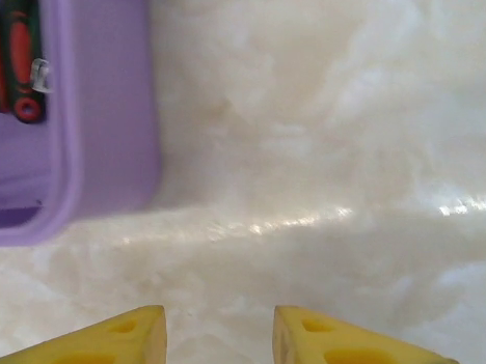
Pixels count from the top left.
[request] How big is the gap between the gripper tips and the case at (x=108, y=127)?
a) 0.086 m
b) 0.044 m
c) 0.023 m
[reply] a
